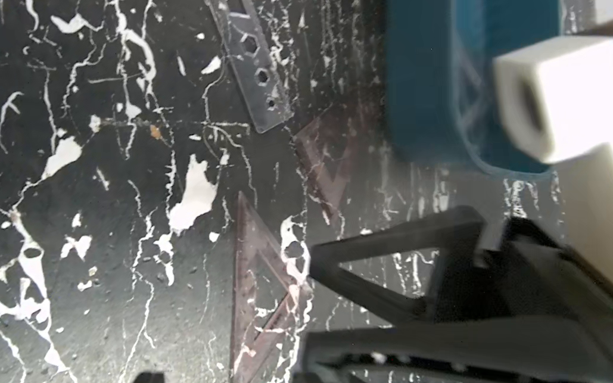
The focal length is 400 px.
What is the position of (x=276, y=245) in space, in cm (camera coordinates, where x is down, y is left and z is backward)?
(3.2, 2.2, -26.1)

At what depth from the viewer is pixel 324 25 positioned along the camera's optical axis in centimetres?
29.2

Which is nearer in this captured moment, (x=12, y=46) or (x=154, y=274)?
(x=12, y=46)

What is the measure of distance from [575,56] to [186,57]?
17.4 cm

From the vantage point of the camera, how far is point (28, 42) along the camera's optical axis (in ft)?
0.538

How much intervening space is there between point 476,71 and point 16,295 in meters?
0.408

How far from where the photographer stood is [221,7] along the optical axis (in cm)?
23.4

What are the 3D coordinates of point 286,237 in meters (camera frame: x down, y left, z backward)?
(0.028, 0.015, -0.267)

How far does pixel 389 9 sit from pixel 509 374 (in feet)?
0.860

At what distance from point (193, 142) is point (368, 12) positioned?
0.186 m

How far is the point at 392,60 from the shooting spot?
31.9 cm

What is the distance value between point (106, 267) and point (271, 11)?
18.2 centimetres

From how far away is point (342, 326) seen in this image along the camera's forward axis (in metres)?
0.301

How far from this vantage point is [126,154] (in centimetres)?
19.5

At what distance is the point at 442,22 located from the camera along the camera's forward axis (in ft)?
0.919

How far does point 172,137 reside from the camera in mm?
213

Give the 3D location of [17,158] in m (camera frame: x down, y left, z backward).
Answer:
(-0.014, 0.133, -0.161)

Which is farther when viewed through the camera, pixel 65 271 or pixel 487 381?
pixel 65 271

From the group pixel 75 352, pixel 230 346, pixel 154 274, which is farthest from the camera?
pixel 230 346

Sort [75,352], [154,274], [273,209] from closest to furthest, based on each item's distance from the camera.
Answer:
[75,352] < [154,274] < [273,209]

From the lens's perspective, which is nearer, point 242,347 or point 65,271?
point 65,271

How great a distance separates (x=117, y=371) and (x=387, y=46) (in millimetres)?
282

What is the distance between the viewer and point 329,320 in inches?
11.49
